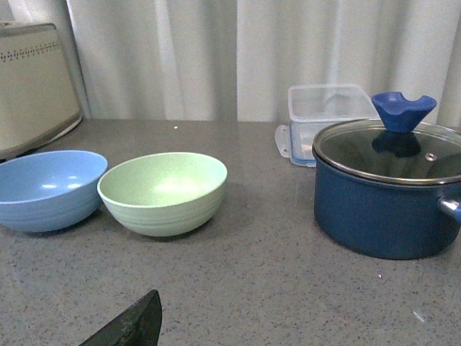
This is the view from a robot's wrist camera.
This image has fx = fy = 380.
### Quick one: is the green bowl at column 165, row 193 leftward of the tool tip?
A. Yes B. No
A

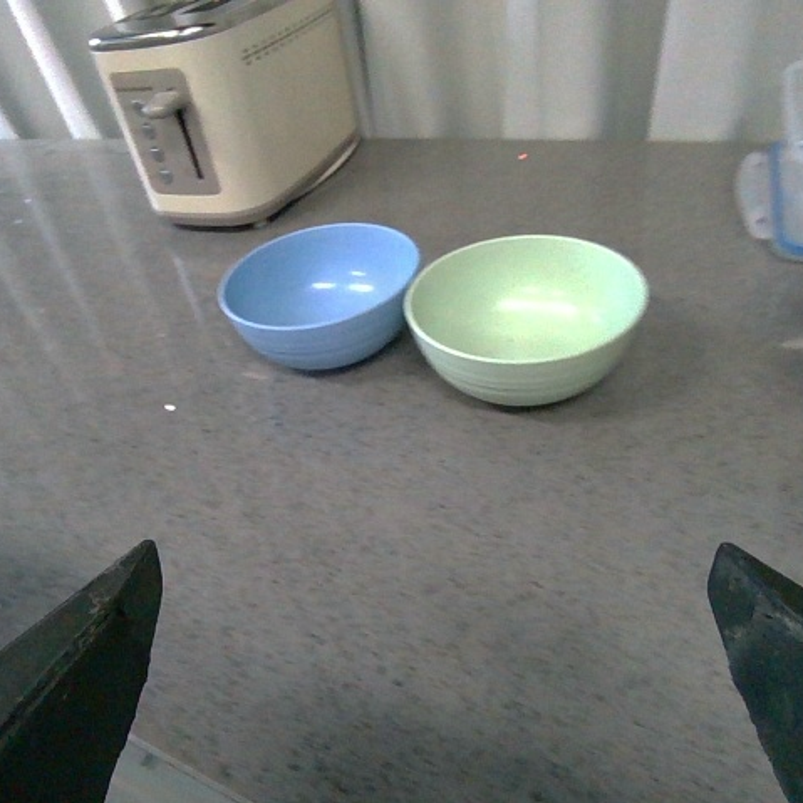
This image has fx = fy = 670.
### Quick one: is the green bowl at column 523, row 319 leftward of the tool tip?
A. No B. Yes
A

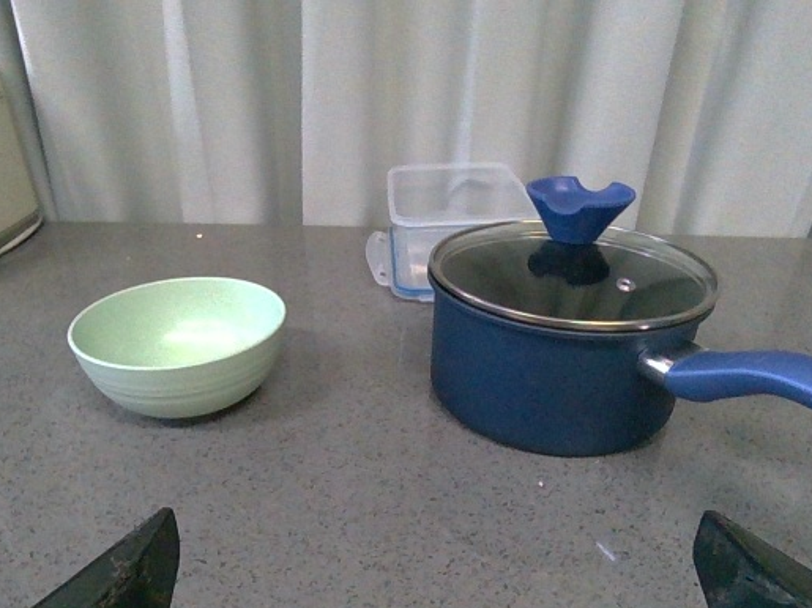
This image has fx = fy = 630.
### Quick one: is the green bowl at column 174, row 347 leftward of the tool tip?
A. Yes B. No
A

